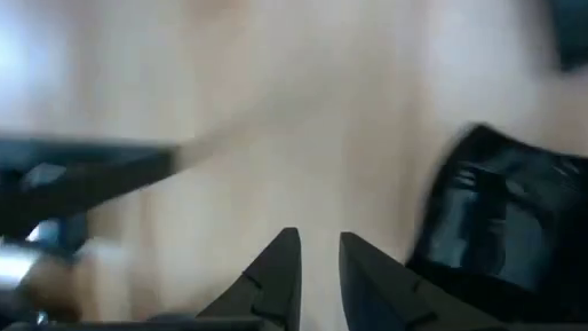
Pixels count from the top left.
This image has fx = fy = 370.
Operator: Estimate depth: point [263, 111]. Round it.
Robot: The camera is separated from point [263, 111] by 0.19 m.
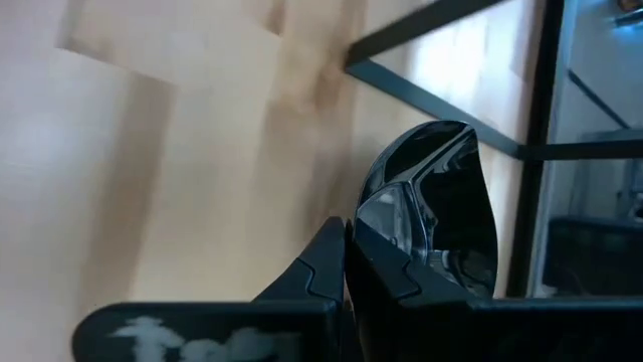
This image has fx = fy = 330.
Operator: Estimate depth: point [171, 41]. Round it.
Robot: The camera is separated from point [171, 41] by 0.15 m.
